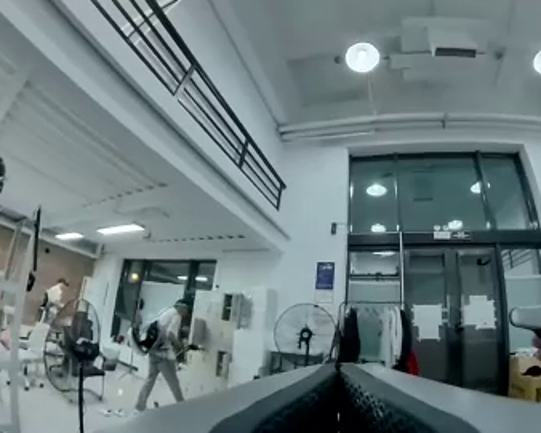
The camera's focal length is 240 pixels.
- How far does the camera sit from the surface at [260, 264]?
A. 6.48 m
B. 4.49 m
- B
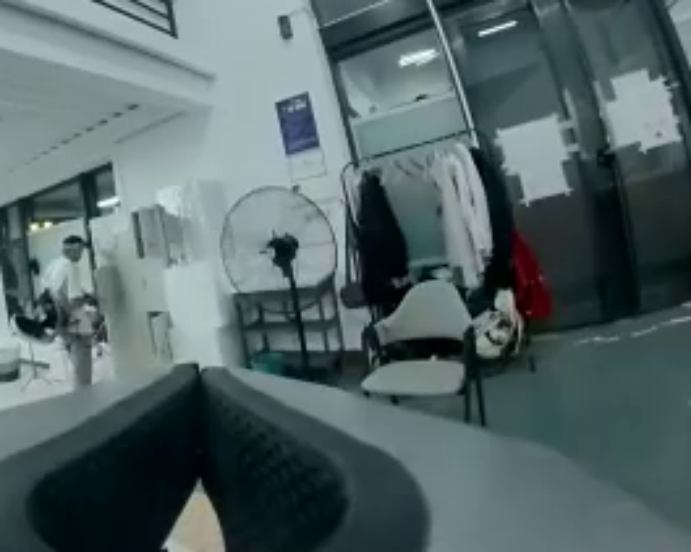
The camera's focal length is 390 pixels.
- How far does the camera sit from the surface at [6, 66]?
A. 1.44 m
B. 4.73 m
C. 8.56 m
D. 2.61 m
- A
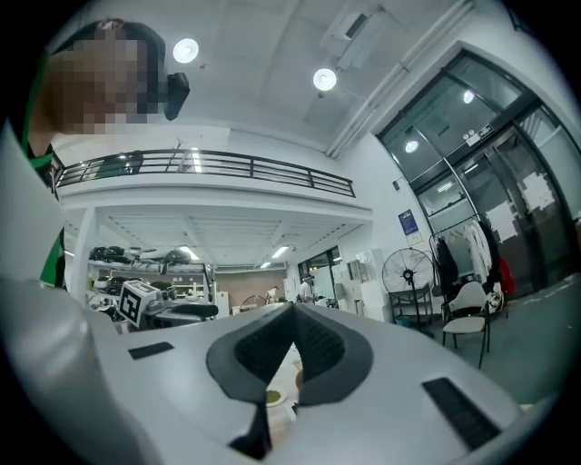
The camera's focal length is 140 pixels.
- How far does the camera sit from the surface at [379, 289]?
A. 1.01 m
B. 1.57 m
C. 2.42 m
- C
